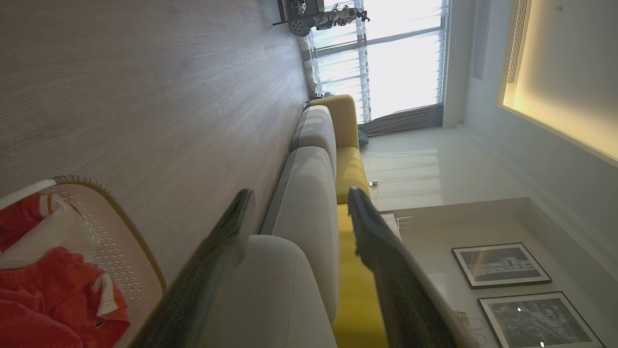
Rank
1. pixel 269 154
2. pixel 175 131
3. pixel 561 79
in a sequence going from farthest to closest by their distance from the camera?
pixel 561 79
pixel 269 154
pixel 175 131

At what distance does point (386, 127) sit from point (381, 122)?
0.459ft

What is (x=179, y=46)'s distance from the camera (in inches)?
30.56

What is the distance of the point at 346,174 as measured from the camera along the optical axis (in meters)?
2.49

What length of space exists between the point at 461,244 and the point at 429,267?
0.47 meters

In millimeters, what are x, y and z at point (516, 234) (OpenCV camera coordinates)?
(2123, 683, 2316)

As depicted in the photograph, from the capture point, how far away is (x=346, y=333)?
3.877 ft

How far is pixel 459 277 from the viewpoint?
2006mm

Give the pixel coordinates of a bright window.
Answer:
(400, 63)

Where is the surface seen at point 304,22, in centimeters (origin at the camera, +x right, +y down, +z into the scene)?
(-3.2, -177.1, 289.0)

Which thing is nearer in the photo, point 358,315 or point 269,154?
point 358,315

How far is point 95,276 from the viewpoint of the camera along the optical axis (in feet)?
1.16

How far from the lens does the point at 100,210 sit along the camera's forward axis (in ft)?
1.13

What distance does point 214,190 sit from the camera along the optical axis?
0.87 meters

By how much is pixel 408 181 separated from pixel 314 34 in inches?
99.80

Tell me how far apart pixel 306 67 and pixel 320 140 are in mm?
2084

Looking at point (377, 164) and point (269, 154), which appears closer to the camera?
point (269, 154)

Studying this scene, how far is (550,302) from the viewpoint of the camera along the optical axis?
172.3 cm
